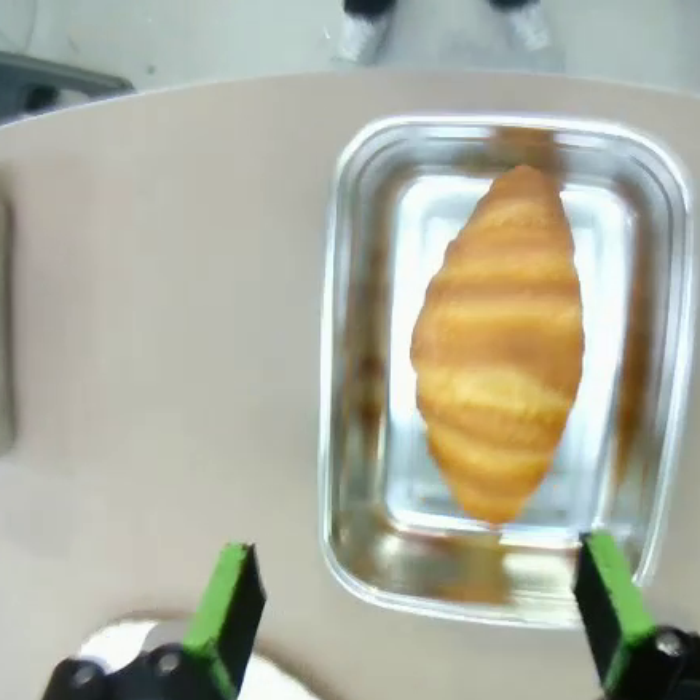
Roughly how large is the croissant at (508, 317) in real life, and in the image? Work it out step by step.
Real span ≈ 13.1 cm
Edges: (451, 491), (554, 183)
Span in pixels = sqrt((554 - 451)^2 + (491 - 183)^2) = 325 px
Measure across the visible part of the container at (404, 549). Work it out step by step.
Real span ≈ 13.0 cm
Edges: (323, 358), (687, 381)
Span in pixels = sqrt((687 - 323)^2 + (381 - 358)^2) = 365 px
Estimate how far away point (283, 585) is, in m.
0.291
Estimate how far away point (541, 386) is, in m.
0.202
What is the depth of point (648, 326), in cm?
21.0
